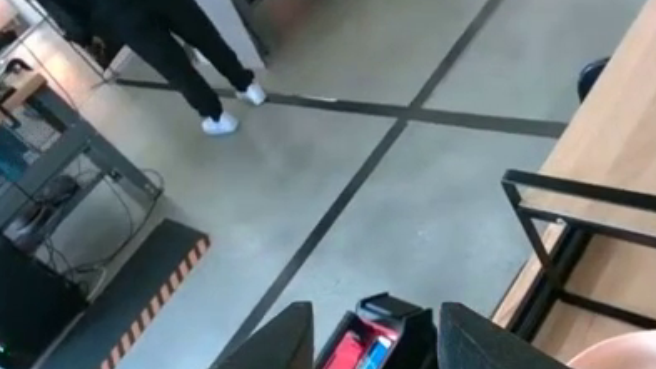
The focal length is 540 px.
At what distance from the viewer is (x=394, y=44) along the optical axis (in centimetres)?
282.0

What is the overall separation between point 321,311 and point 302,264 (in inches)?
10.29

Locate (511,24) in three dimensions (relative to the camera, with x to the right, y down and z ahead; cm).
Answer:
(80.4, -69.6, 241.6)

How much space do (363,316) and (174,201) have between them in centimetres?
198.4

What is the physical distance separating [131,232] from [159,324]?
834mm

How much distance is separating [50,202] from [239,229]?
4.045 ft

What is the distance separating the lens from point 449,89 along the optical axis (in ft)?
7.622

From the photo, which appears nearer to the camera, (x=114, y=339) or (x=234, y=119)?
(x=114, y=339)

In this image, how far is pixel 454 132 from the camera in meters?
2.109

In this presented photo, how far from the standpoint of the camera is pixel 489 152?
193.9 centimetres

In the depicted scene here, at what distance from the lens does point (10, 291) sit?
97.88 inches

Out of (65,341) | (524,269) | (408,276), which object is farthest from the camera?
(65,341)

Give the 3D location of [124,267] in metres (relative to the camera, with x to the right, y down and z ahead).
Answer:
(-1.035, 0.426, 2.729)

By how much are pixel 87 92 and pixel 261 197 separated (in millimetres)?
3338

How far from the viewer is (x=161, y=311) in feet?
7.635

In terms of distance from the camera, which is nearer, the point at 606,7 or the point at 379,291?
the point at 379,291

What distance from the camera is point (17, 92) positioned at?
256.3 cm

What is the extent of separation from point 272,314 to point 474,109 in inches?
43.83

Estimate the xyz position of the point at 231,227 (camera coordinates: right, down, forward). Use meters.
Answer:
(-0.443, 0.202, 2.480)

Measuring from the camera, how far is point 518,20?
7.891ft

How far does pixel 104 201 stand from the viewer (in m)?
3.111

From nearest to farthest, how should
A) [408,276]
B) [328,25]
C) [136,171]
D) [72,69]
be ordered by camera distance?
1. [408,276]
2. [136,171]
3. [328,25]
4. [72,69]

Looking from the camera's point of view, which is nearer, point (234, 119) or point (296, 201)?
point (296, 201)
